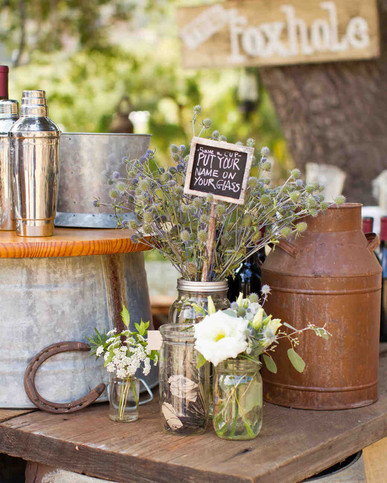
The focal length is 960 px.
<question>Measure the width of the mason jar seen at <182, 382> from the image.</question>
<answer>About 0.3 ft</answer>
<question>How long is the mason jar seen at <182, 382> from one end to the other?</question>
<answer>About 0.6 ft</answer>
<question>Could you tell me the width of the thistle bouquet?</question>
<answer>About 1.3 ft</answer>
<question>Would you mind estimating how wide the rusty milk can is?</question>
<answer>About 0.6 ft</answer>
